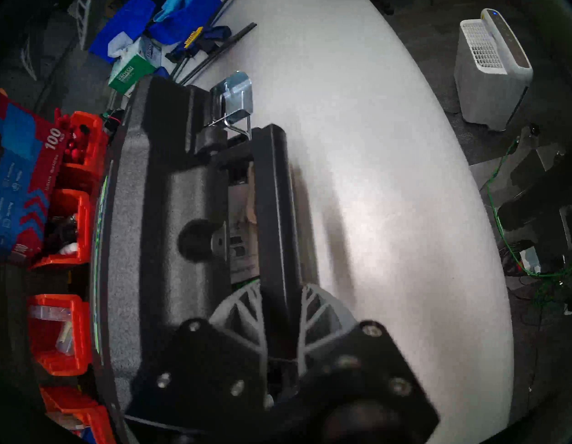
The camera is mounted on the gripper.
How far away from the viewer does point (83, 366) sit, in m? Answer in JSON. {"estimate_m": 0.211}
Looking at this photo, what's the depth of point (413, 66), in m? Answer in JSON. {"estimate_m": 0.226}
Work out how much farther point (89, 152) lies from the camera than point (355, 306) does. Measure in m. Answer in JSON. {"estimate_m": 0.086}
